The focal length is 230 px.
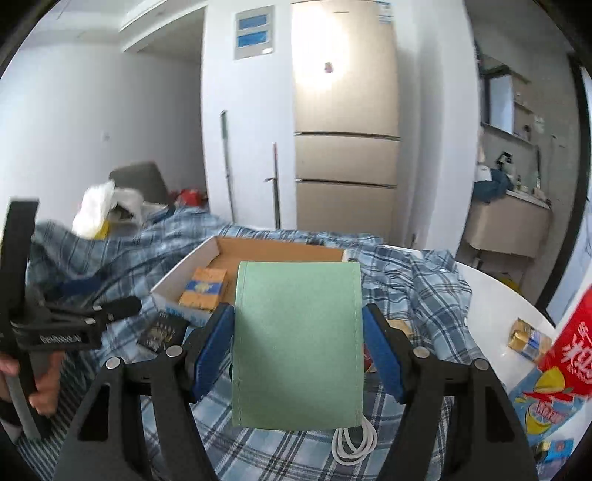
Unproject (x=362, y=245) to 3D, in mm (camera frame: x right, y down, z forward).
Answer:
(133, -4, 440)

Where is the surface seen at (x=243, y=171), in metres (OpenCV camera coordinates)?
(-0.415, -0.608, 1.722)

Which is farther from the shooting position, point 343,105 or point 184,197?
point 184,197

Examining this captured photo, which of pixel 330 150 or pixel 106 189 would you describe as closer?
pixel 106 189

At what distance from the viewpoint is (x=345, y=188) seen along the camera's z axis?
3.623 feet

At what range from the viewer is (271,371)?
99 mm

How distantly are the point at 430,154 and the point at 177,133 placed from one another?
125.50 inches

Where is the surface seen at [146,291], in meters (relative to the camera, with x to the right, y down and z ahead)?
(-0.241, 0.072, 0.307)

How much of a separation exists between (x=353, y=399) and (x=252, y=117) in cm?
179.5

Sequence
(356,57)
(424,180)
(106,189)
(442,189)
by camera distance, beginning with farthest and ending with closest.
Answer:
1. (424,180)
2. (442,189)
3. (356,57)
4. (106,189)

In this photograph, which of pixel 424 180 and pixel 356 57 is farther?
pixel 424 180

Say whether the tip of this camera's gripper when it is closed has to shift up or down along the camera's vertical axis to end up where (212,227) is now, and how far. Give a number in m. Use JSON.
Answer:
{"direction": "up", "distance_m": 0.085}

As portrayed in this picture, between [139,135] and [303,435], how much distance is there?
3164mm

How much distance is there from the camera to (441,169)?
980 millimetres

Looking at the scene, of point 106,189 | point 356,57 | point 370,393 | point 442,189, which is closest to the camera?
point 370,393

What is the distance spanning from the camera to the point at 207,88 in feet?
4.74

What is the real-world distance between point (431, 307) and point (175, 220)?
54.6cm

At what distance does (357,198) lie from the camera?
43.66 inches

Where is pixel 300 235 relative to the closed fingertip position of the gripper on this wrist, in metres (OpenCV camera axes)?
(0.010, -0.061, 0.347)

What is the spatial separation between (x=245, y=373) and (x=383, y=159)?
3.645ft

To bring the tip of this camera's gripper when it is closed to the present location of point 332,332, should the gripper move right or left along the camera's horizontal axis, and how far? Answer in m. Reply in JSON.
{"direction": "right", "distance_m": 0.018}

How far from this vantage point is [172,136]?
103.49 inches

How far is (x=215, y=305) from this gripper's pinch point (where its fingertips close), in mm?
182

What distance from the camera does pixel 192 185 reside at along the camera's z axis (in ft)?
10.74

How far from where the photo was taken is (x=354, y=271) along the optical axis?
12.2cm

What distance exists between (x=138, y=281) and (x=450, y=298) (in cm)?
49.2

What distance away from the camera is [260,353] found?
0.339ft
